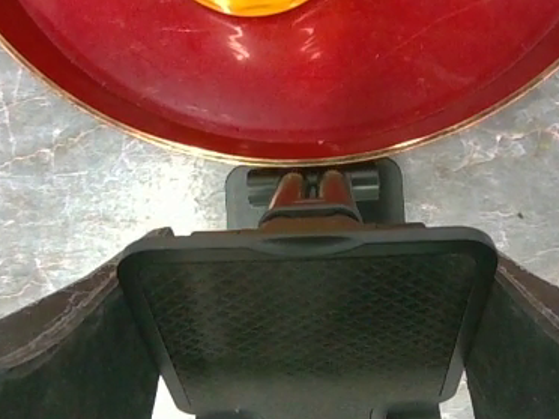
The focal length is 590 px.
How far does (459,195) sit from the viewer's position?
233 mm

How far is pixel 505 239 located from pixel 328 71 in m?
0.098

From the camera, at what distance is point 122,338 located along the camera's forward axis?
0.372ft

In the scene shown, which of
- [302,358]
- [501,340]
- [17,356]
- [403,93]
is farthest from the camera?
[403,93]

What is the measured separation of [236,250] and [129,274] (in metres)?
0.023

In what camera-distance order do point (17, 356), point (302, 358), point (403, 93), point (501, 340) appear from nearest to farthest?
point (17, 356)
point (501, 340)
point (302, 358)
point (403, 93)

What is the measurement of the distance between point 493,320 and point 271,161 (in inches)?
4.61

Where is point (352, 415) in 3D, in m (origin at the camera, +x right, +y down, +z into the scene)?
(0.018, 0.050, 0.147)

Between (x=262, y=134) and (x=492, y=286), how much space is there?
0.137 metres

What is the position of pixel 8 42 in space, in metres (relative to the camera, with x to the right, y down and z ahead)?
(-0.101, -0.062, 0.220)

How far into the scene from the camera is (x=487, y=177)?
0.762 ft

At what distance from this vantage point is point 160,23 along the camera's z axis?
23.8 centimetres

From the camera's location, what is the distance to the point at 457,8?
22.8 centimetres

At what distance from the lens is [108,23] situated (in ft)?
0.786

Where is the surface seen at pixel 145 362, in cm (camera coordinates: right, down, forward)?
(-2.8, 3.2, 12.8)

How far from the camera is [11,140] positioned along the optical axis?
25.0 cm

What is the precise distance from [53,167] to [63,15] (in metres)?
0.063

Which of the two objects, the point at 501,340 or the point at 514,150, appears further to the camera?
the point at 514,150

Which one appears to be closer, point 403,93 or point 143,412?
point 143,412

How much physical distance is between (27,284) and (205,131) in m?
0.098

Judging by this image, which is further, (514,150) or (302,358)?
(514,150)

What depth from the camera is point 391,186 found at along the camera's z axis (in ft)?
0.744

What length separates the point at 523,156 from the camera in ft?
0.757
